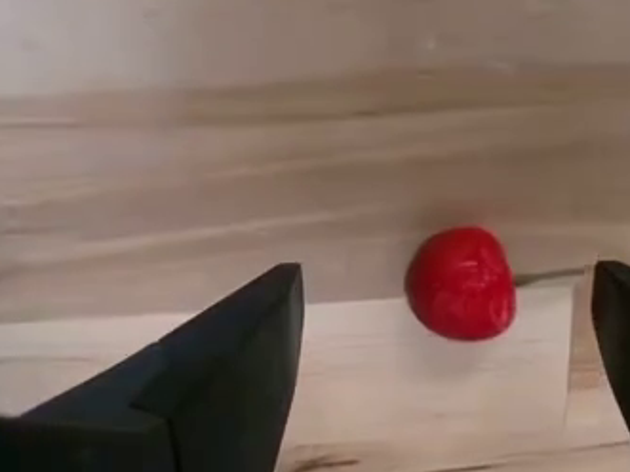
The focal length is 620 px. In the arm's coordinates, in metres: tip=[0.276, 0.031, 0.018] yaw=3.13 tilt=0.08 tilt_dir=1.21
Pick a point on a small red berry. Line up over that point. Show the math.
Small red berry: at (461, 282)
Where the gripper would land: (454, 232)
Error right in the image ≈ 0.001 m
Error up in the image ≈ -0.008 m
Image right, in the arm's axes = (cos(yaw), sin(yaw)) = (cos(3.13), sin(3.13)) = (-1.000, 0.012)
Image up, in the arm's axes = (-sin(yaw), cos(yaw)) = (-0.012, -1.000)
Move = error right × image right + error up × image up = 0.001 × (-1.000, 0.012) + (-0.008) × (-0.012, -1.000) = (-0.001, 0.008) m
Goal = tip + move = (0.276, 0.031) + (-0.001, 0.008) = (0.275, 0.039) m
Length of the move = √((-0.001)² + 0.008²) = 0.008 m
Lined up already (within 0.02 m)? 0.008 < 0.02, so yes
